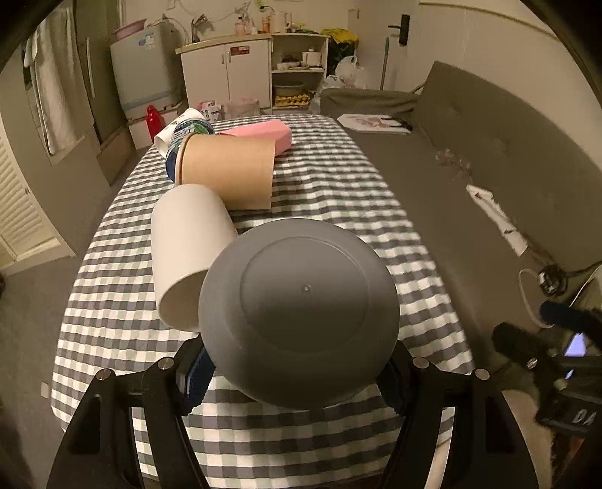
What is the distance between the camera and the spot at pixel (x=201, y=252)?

It's 12.3 cm away.

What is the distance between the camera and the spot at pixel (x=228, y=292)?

It's 6.9 cm away.

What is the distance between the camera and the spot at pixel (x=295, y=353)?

It's 6.1 cm away.

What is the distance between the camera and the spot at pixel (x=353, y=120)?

It's 94.0 cm away.

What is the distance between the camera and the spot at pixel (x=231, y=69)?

It's 135.3 cm away.

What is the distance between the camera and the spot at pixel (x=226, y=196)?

It's 19.7 cm away.

